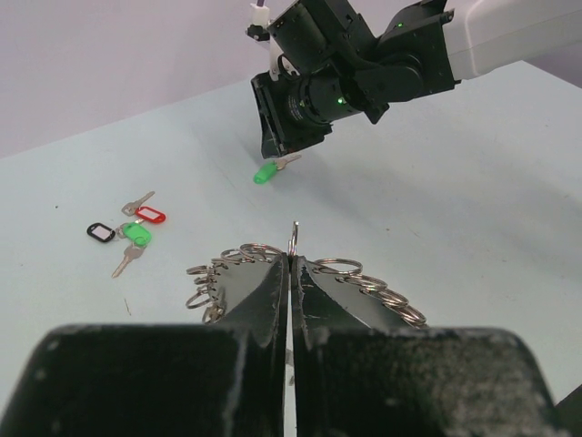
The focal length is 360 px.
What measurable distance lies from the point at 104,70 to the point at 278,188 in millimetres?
348

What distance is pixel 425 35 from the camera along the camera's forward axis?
10.85 inches

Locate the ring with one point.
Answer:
[357,269]

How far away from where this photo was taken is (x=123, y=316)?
40.5 cm

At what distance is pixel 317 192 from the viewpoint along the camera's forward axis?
0.517 m

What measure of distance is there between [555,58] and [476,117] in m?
0.312

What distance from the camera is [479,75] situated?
284 mm

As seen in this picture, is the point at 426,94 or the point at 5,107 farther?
the point at 5,107

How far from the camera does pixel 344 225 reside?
0.479 m

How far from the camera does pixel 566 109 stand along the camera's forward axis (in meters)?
0.628

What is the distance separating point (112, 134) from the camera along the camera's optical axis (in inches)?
24.18

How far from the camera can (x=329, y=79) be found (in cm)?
34.1

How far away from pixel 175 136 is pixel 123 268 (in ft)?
0.857

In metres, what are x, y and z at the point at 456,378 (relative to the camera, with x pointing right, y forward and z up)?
(0.015, 0.032, -0.014)

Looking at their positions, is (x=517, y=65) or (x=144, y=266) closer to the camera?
(x=144, y=266)

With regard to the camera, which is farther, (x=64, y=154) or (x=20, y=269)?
(x=64, y=154)

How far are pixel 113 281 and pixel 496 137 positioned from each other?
0.616 meters

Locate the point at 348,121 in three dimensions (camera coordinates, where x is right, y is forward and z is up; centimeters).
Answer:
(9.6, 62.1, 17.4)
